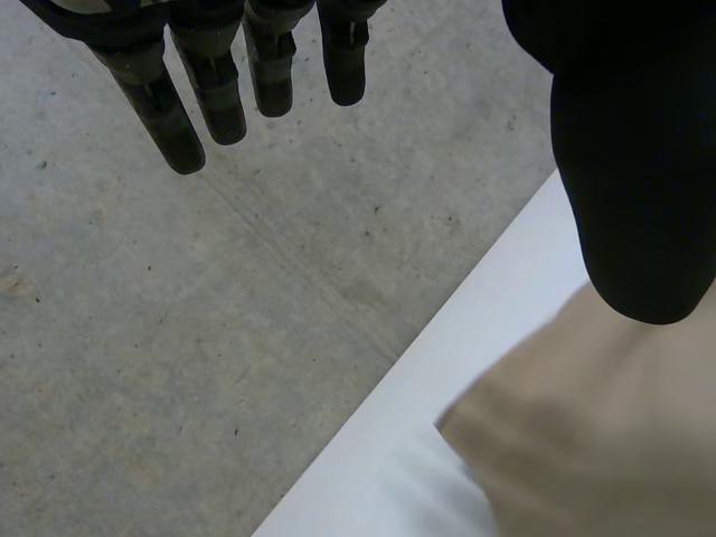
Please tell me the depth of the spot at (377, 299) as seen from the camera. Answer in cm. 61.9 cm
Please tell me the depth of the spot at (200, 401) as seen from the camera. Answer in cm. 53.7 cm
Please tell me the depth of the spot at (375, 139) as seen from the camera. Answer in cm. 64.7 cm
Please tell me the depth of the spot at (200, 444) as seen from the camera. Answer in cm. 53.0 cm
Please tell me the depth of the spot at (455, 442) as seen from the camera. Answer in cm. 34.6 cm
Please tell me the depth of the spot at (509, 147) as seen from the camera. Answer in cm. 71.5 cm
Tell me the distance from the viewpoint to the spot at (107, 148). Answer in cm. 54.1 cm
